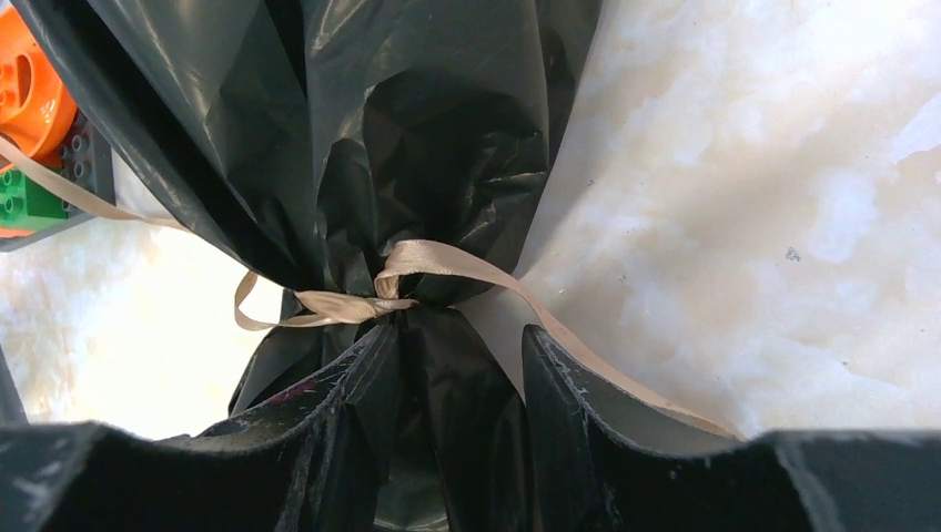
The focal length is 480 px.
Prompt: Determine if the thin tan ribbon seen at column 420, row 255 is positioned left of the end effector. Return a boolean.
Response: true

Prompt: How much more must the gripper move forward for its fingers to be level with the thin tan ribbon seen at column 420, row 255?
Response: 10 millimeters

